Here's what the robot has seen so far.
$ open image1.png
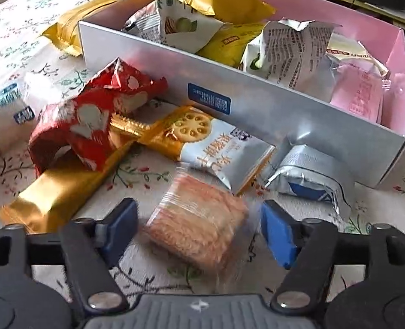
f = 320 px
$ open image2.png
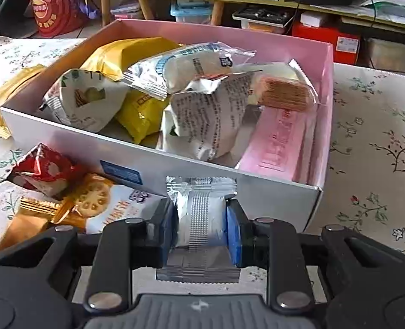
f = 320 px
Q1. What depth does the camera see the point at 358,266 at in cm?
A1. About 6.8 centimetres from the camera.

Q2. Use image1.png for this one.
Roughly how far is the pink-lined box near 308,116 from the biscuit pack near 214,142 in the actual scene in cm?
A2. They're about 5.6 centimetres apart.

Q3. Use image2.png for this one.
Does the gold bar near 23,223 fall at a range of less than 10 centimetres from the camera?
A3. no

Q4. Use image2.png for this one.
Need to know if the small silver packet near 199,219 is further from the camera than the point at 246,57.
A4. no

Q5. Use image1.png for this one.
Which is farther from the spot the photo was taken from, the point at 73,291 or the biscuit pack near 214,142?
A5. The biscuit pack near 214,142 sits farther back.

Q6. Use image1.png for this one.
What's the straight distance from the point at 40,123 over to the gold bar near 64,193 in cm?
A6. It comes to 4.3 centimetres.

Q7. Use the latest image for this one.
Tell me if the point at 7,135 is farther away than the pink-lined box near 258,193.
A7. yes

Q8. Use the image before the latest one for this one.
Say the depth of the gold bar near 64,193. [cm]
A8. 16.2 centimetres.

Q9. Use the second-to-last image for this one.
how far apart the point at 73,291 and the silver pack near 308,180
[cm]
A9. My estimate is 13.7 centimetres.

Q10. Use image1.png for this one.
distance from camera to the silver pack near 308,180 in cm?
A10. Its depth is about 16.7 centimetres.

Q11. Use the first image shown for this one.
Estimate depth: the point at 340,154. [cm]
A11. That's 17.9 centimetres.

